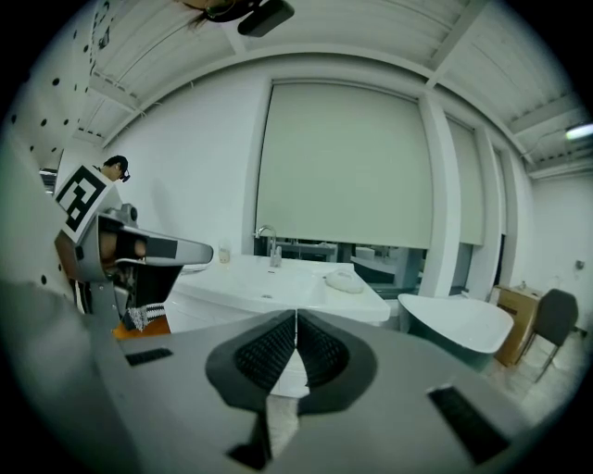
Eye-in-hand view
In the real scene, the surface at [345, 128] and the surface at [313, 253] are separated by 1342 mm, point to point.
In the real scene, the surface at [347, 180] and the surface at [422, 241] are separated by 857 mm, point to point.
In the real scene, the surface at [192, 210] and the surface at [346, 255] are separated by 1302 mm, point to point.
Of the surface at [192, 210] and the surface at [313, 253], the one farther from the camera is the surface at [313, 253].
Between the surface at [184, 298] and the surface at [422, 241], the one lying at greater depth is the surface at [422, 241].
Seen from the camera, the surface at [347, 180] lies at a depth of 1026 mm.
From the look of it, the surface at [345, 128] is 991 mm from the camera.
The distance from the camera to the surface at [346, 255] comes out to 1109 mm.
